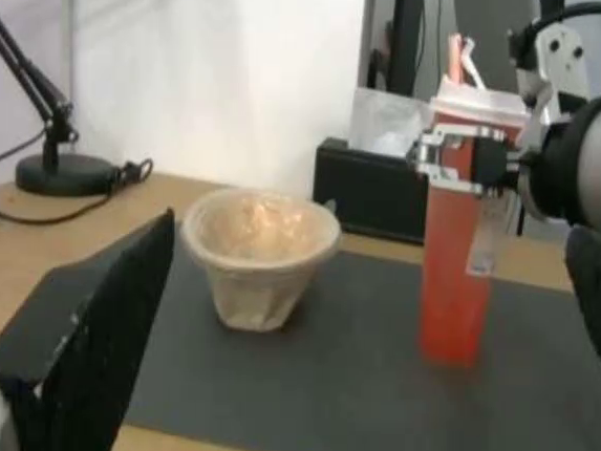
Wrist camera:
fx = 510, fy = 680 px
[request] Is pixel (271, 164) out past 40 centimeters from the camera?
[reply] Yes.
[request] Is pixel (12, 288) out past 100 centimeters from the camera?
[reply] No.
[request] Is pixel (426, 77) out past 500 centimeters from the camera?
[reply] No.
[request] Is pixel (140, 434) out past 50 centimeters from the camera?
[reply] No.
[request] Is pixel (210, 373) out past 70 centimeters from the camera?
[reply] No.
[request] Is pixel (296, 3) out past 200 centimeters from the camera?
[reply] No.
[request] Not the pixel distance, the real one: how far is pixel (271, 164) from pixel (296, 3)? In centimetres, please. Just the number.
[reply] 21.7
